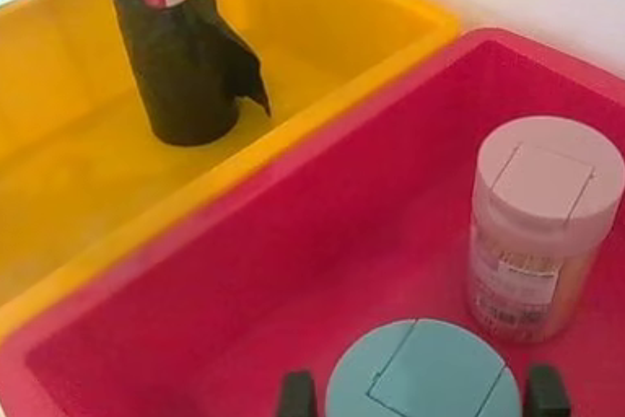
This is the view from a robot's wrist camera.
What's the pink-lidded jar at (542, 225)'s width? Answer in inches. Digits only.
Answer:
1.8
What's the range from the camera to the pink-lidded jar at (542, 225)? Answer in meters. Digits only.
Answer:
0.202
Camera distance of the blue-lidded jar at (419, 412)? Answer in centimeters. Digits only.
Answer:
15.6
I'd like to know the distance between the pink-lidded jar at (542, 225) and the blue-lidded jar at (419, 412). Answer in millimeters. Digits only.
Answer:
77
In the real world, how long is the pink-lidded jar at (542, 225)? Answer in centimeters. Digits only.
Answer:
8.6
